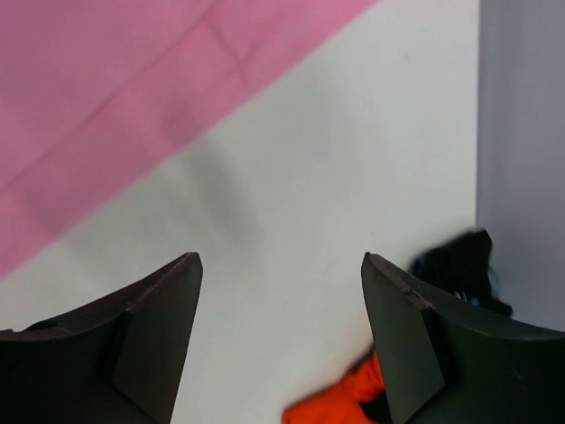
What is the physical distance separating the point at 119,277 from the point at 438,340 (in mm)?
235

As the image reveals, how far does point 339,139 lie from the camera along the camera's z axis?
301 millimetres

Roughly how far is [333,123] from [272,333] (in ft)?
0.714

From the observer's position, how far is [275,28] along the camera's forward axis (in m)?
0.232

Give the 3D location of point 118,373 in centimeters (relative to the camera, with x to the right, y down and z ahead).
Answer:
(-3.6, 3.5, 7.7)

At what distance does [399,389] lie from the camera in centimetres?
10.1

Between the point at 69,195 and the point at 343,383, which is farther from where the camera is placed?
the point at 343,383

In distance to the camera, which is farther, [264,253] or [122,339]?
[264,253]

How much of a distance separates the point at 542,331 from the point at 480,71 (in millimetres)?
364

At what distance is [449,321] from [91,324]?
7.5 cm

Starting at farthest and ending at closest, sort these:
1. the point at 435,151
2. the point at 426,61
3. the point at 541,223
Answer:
1. the point at 541,223
2. the point at 435,151
3. the point at 426,61

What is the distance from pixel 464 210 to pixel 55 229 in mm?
436

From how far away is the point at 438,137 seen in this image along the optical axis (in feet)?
1.190

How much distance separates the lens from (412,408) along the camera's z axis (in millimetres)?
90

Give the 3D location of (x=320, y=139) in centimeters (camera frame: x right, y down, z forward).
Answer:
(3.1, -5.9, 29.1)

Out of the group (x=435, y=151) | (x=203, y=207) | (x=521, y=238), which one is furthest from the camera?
(x=521, y=238)

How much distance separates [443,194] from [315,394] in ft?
0.979

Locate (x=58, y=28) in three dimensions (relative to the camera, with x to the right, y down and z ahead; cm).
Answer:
(-11.4, -9.3, 17.7)

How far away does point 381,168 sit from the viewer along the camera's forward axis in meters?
0.340

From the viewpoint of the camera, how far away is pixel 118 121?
210 mm

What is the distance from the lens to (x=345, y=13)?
0.253 meters

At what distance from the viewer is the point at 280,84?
0.827 ft

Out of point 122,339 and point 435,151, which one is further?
point 435,151
